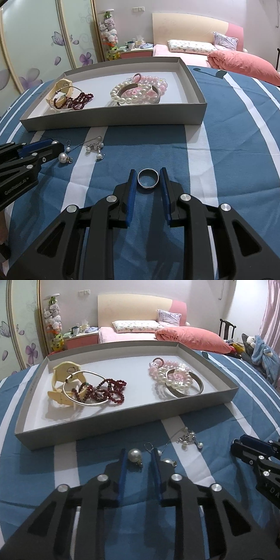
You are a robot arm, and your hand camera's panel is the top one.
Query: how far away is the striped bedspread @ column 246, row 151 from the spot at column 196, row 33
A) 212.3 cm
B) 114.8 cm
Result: A
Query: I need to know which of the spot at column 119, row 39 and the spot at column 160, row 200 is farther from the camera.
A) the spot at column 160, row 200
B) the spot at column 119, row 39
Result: B
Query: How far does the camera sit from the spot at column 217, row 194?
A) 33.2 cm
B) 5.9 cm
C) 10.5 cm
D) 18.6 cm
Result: C
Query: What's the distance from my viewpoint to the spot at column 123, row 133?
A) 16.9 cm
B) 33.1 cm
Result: A
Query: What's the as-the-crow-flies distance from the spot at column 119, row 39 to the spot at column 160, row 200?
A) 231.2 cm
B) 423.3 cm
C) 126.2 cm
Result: A
